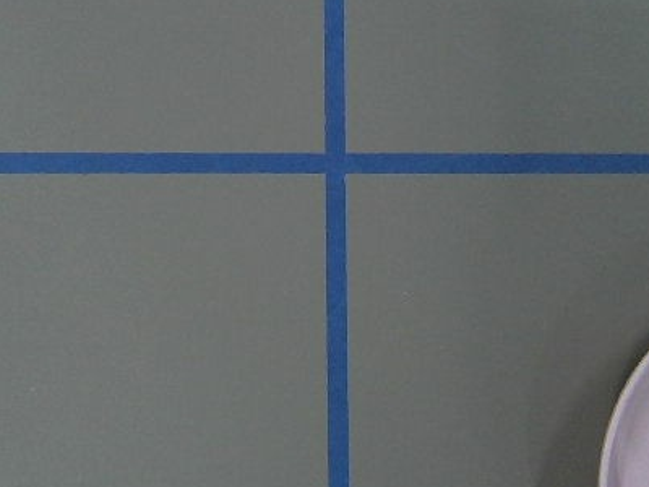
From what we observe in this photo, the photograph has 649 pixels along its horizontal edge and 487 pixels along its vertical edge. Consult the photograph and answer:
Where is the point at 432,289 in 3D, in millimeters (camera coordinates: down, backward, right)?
(23, -378, 53)

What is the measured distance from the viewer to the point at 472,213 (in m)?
0.381

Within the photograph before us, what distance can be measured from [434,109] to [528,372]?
139 mm

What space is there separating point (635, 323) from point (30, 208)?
12.03 inches

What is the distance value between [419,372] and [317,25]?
181 mm

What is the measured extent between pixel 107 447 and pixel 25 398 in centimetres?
4.7

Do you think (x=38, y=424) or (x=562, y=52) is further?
(x=562, y=52)

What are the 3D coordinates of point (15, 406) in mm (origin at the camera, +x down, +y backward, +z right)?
(79, -359, -150)

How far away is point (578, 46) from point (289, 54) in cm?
14.7

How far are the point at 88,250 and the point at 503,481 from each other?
23.3 cm

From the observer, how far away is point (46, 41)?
368 mm

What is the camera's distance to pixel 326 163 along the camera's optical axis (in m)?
0.377

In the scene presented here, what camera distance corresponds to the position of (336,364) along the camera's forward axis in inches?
14.66

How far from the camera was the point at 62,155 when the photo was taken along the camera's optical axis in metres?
0.367

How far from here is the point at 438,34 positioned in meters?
0.384

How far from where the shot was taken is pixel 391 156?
37.9 cm

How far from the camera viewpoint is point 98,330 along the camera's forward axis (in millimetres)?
364

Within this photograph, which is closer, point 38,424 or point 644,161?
point 38,424

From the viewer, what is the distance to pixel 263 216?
373 mm

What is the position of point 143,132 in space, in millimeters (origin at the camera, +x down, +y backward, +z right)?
(-55, -370, -90)
